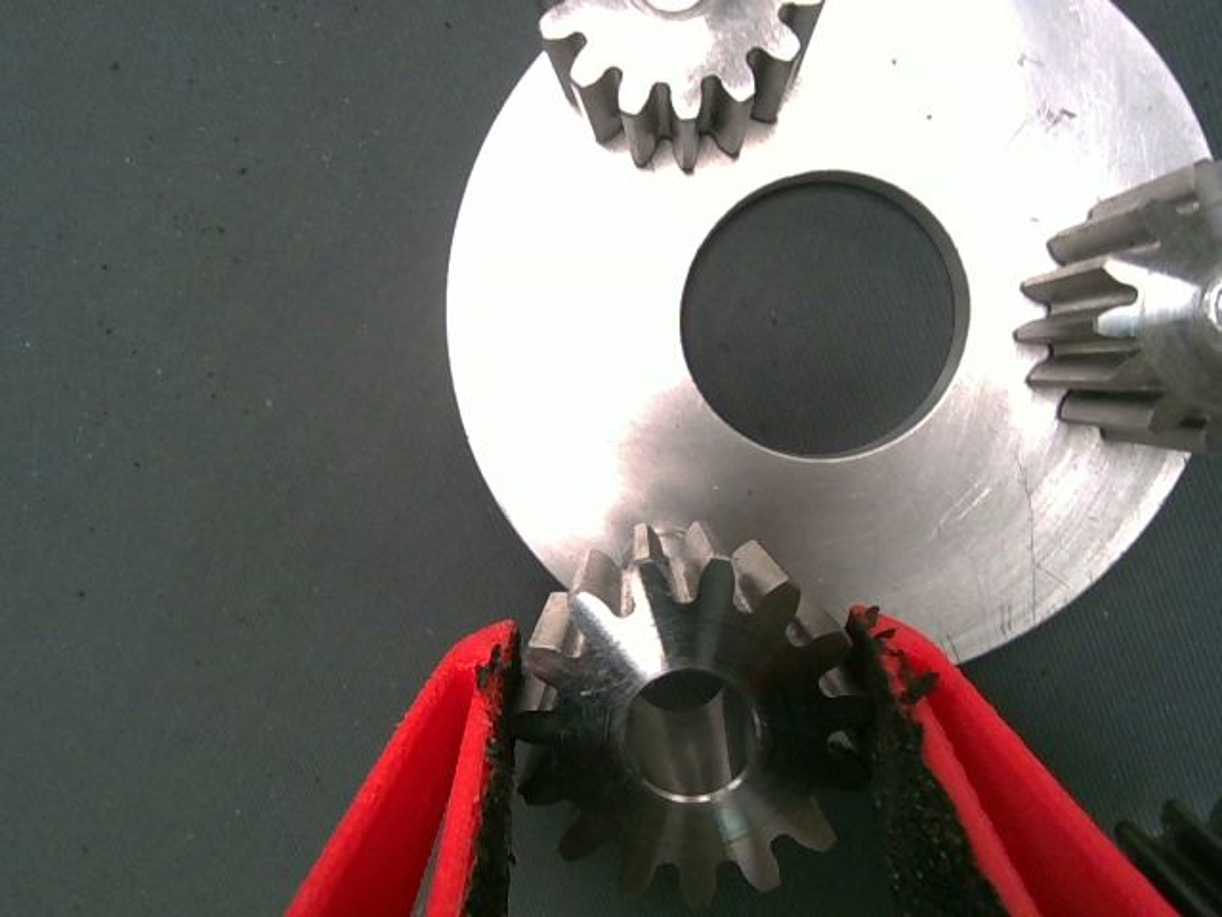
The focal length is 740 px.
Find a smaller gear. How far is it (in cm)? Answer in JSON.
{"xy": [1131, 329], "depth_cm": 10.1}
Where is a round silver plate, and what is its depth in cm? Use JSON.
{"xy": [999, 115], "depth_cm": 12.4}
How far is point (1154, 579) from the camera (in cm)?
13.8
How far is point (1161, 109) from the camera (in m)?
0.123
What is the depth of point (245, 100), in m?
0.141
